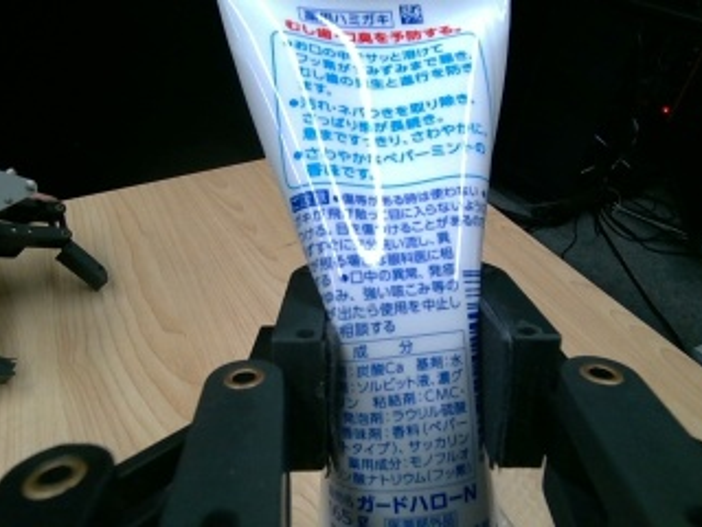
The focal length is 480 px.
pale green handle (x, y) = not in the image
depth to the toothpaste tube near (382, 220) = 8.3 cm
